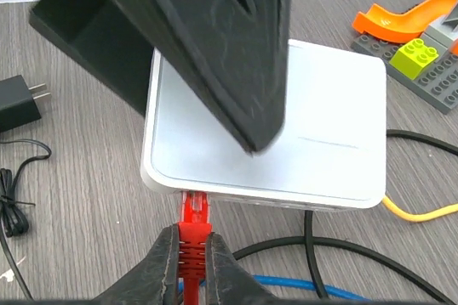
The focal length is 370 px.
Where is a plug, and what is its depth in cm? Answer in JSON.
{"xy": [2, 101], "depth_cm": 30.3}
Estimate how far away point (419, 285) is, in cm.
27.9
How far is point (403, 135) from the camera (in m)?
0.35
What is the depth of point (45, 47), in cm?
37.6
